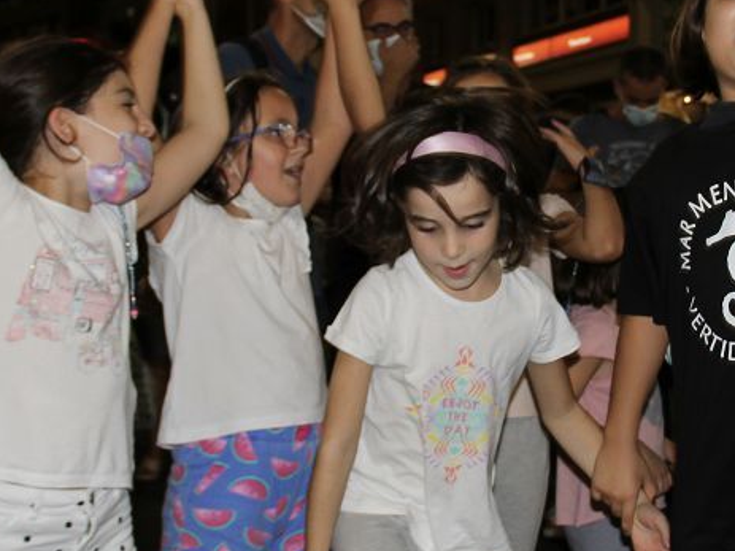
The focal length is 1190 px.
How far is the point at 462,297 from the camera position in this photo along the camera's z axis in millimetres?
2810

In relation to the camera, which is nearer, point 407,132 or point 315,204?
point 407,132

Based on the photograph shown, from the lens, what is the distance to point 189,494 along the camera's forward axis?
2840 mm

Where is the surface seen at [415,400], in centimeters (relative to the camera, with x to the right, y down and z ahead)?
(11, 29, 274)

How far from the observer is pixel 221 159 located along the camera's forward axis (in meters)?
3.11

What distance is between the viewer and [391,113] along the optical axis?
303cm

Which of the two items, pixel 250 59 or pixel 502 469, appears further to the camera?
pixel 250 59

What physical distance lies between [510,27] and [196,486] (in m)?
22.9

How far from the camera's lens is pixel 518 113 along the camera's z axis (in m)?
3.05

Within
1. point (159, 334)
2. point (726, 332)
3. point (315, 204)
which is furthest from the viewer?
point (159, 334)

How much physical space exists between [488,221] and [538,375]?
17.0 inches

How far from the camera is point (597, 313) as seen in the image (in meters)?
3.65

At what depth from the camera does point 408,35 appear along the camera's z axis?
13.2 feet

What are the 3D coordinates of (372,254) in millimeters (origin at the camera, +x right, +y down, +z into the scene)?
(13, -53, 3039)

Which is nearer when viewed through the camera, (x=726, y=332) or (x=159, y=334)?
(x=726, y=332)

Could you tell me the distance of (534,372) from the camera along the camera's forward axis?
2.94 meters

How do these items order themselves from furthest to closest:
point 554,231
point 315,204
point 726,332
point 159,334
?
1. point 159,334
2. point 315,204
3. point 554,231
4. point 726,332

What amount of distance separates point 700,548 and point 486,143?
3.48 feet

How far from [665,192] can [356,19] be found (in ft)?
3.41

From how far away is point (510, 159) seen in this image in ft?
9.65

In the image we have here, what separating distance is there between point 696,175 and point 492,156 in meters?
0.49

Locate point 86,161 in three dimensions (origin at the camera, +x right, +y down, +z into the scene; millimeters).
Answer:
(-633, -259, 2719)

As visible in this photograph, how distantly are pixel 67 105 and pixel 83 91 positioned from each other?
0.05 m
